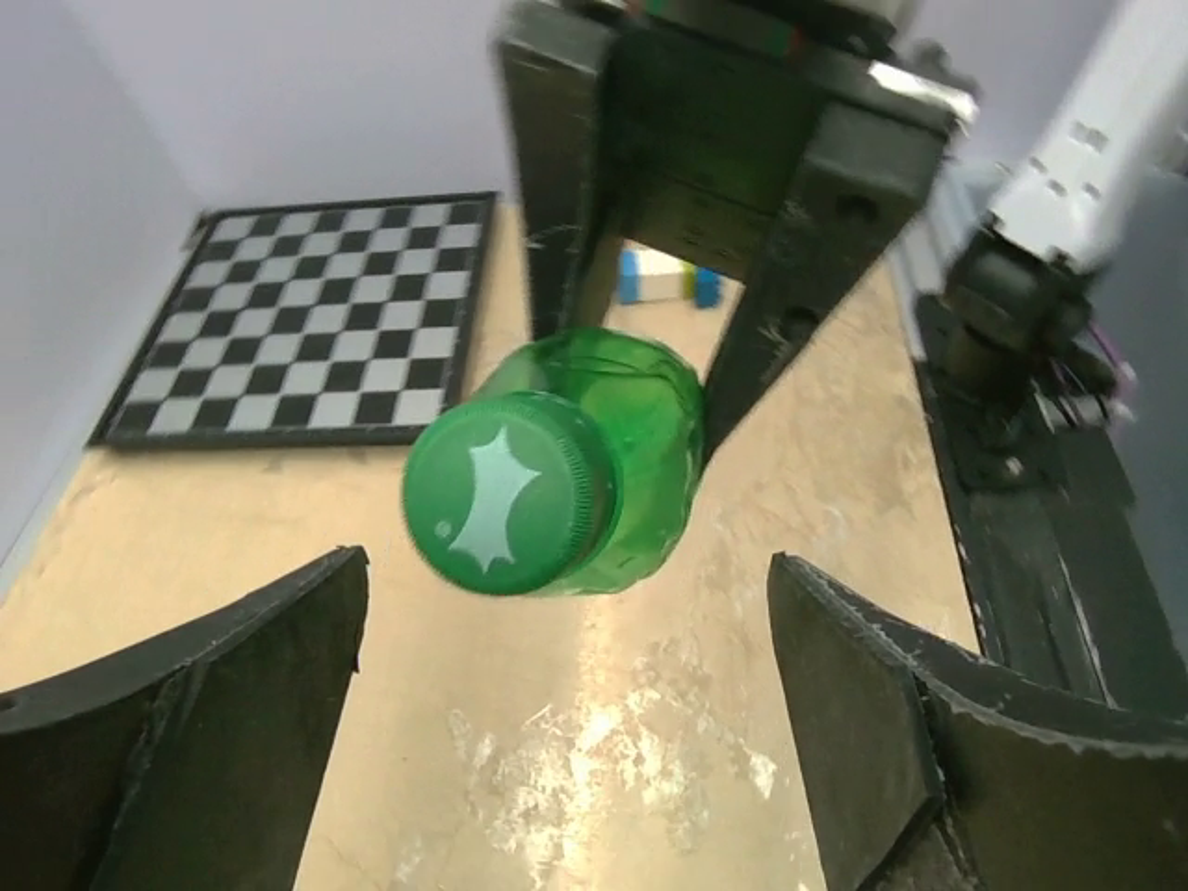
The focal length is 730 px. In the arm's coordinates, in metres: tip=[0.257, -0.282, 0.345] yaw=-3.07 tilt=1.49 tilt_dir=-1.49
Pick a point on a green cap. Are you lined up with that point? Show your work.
Green cap: pixel (509, 477)
Going straight down, the gripper lands at: (565, 570)
Error right in the image ≈ 0.001 m
Error up in the image ≈ -0.012 m (measured parallel to the ground, though from here the point appears above the landing spot)
Image right, in the arm's axes = (cos(yaw), sin(yaw)) = (cos(-3.07), sin(-3.07)) = (-0.997, -0.072)
Image up, in the arm's axes = (-sin(yaw), cos(yaw)) = (0.072, -0.997)
Move = error right × image right + error up × image up = 0.001 × (-0.997, -0.072) + (-0.012) × (0.072, -0.997) = (-0.002, 0.012) m
Target = tip + move = (0.257, -0.282) + (-0.002, 0.012) = (0.255, -0.270) m
Distance to move = √((-0.002)² + 0.012²) = 0.012 m
Lined up (within 0.02 m)? 0.012 < 0.02, so yes
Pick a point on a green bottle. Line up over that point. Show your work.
Green bottle: pixel (554, 483)
Going straight down, the gripper lands at: (565, 570)
Error right in the image ≈ 0.007 m
Error up in the image ≈ -0.013 m (measured parallel to the ground, though from here the point appears above the landing spot)
Image right, in the arm's axes = (cos(yaw), sin(yaw)) = (cos(-3.07), sin(-3.07)) = (-0.997, -0.072)
Image up, in the arm's axes = (-sin(yaw), cos(yaw)) = (0.072, -0.997)
Move = error right × image right + error up × image up = 0.007 × (-0.997, -0.072) + (-0.013) × (0.072, -0.997) = (-0.008, 0.012) m
Target = tip + move = (0.257, -0.282) + (-0.008, 0.012) = (0.249, -0.270) m
Distance to move = √((-0.008)² + 0.012²) = 0.014 m
Lined up already (within 0.02 m)? 0.014 < 0.02, so yes
